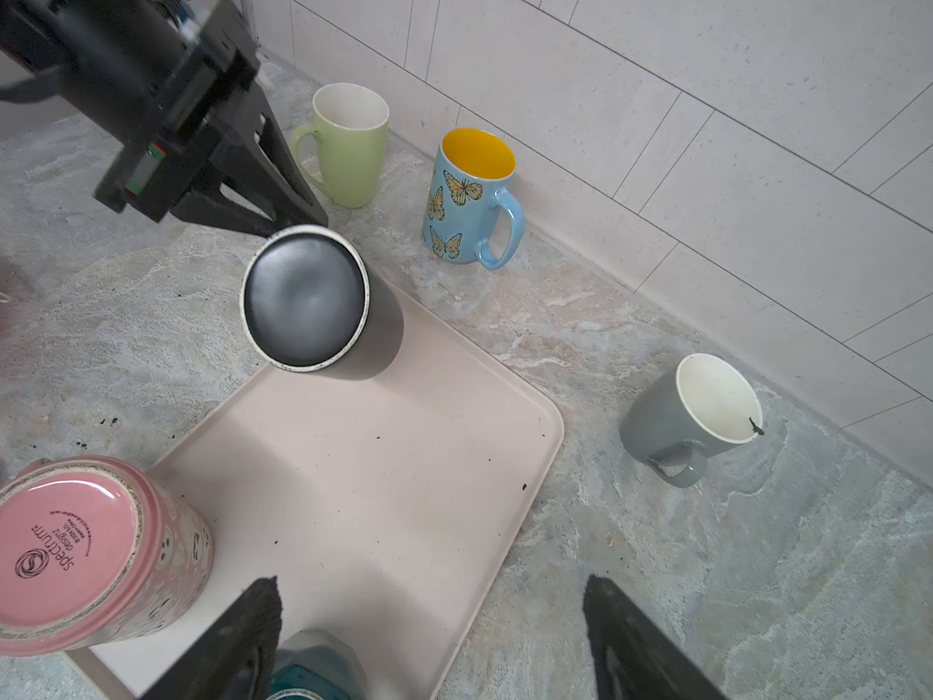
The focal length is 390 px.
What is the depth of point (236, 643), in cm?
7.3
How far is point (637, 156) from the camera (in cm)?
46.4
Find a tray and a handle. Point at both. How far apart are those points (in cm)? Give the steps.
Tray: pixel (362, 489), depth ≈ 34.6 cm
Handle: pixel (689, 455), depth ≈ 34.3 cm
Difference in the image plane ≈ 28.7 cm
Depth difference = 34.6 - 34.3 = 0.3 cm
Straight-line distance = √(difference in the image plane² + depth difference²) = √(28.7² + 0.3²) = 28.7 cm
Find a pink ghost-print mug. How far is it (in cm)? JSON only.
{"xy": [82, 557], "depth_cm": 19.3}
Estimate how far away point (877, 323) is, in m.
0.432
